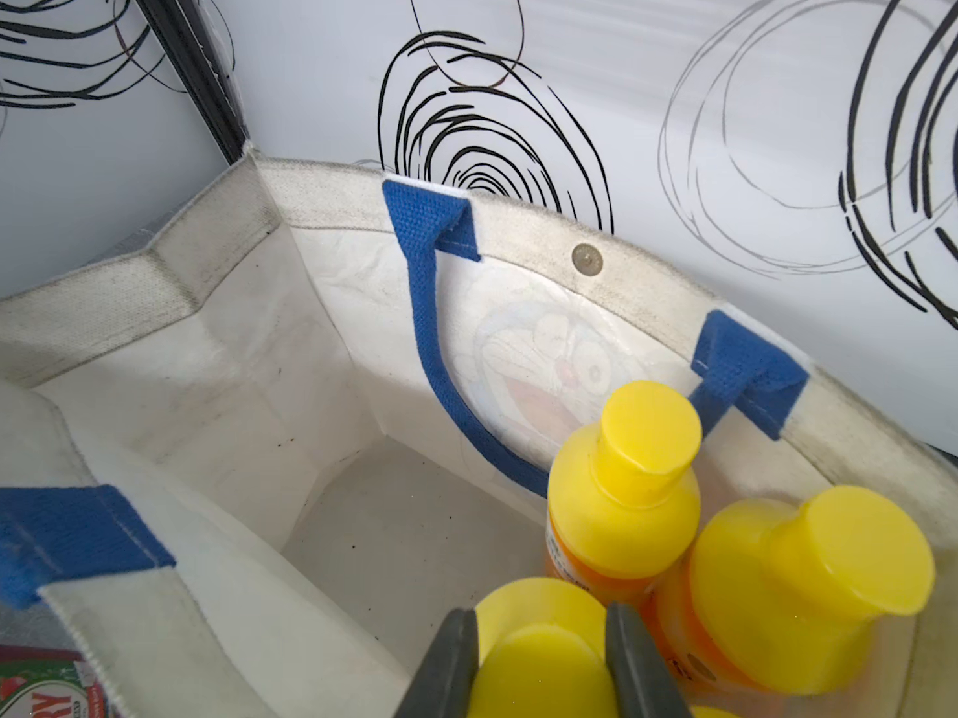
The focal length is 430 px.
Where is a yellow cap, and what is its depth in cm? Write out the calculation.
Pixel: (648, 445)
Edge pixels: (605, 491), (677, 392)
Apparent size = √((677 - 605)² + (491 - 392)²) = 122 px
Real size ≈ 3.5 cm
Distance from the camera = focal length · real size / apparent size = 430 · 3.5 / 122 = 12.3 cm
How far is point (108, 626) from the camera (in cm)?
10.3
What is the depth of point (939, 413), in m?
0.382
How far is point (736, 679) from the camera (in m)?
0.135
